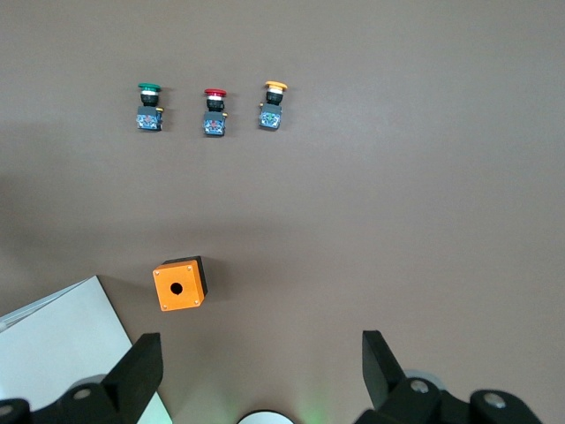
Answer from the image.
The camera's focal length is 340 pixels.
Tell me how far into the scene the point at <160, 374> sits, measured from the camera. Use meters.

The point at <160, 374> sits about 0.151 meters away.

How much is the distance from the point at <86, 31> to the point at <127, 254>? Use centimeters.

That's roughly 41.5 centimeters.

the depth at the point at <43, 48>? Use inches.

Close to 24.0 inches.

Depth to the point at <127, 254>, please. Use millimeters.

667 millimeters or so.

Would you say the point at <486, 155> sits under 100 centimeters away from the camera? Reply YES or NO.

YES

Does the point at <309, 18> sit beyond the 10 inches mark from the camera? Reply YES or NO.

YES

